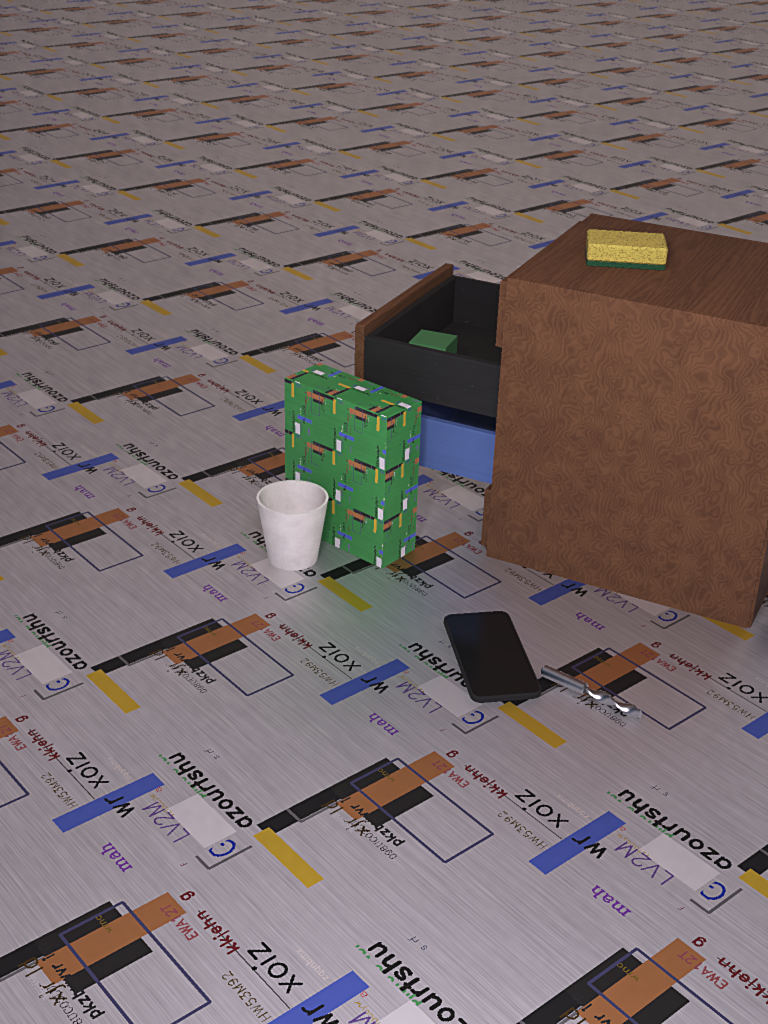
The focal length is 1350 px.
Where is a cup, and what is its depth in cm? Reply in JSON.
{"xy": [292, 530], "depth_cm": 156.7}
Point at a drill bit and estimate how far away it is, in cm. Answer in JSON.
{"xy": [584, 689], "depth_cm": 140.2}
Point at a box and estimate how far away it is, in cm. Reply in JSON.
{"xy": [356, 459], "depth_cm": 157.3}
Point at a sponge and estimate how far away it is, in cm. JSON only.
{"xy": [626, 250], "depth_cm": 150.0}
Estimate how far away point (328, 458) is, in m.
1.605
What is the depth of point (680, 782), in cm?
129.2
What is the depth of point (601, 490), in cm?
153.3
